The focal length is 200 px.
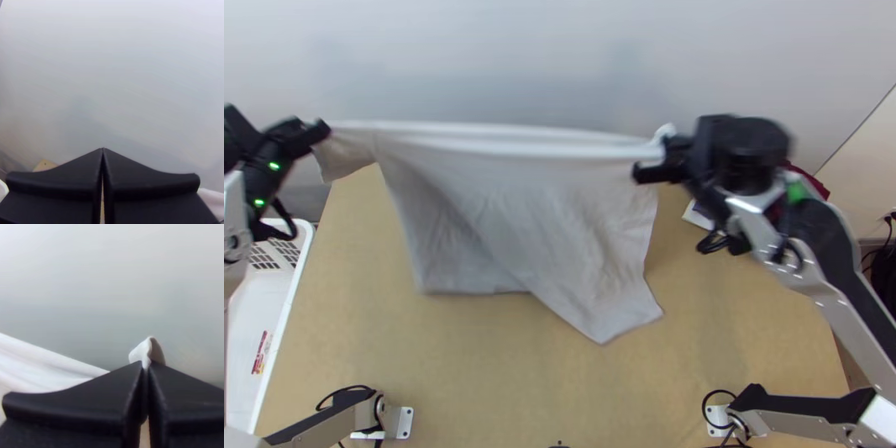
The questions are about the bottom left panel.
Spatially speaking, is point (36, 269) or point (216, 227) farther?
point (36, 269)

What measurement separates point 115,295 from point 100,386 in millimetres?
464

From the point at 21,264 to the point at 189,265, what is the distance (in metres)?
0.466

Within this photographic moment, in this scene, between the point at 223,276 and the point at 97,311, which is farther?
the point at 97,311

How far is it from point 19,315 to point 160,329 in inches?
18.55

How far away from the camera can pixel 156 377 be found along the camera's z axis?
0.229ft

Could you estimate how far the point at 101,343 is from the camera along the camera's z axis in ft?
2.046

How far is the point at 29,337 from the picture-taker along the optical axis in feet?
2.330

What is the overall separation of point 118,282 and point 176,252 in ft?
0.519

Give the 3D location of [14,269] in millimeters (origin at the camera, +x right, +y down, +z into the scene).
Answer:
(-310, -189, 554)

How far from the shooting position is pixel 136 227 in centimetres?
39.6

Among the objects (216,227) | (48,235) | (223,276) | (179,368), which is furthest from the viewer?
(179,368)

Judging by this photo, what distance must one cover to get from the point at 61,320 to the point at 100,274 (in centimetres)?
20.7

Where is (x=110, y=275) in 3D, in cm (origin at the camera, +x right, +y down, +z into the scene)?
(-0.5, -14.6, 48.2)

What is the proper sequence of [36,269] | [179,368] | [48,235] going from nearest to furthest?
[48,235]
[36,269]
[179,368]

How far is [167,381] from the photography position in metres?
0.066

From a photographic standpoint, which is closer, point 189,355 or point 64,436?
point 64,436

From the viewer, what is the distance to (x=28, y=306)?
625mm

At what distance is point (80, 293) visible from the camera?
538 millimetres

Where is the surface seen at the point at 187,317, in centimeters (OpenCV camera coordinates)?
(19.2, -4.7, 49.2)

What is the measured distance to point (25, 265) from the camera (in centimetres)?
53.4

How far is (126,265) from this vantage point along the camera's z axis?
0.456 meters

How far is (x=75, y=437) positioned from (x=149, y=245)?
0.440 m
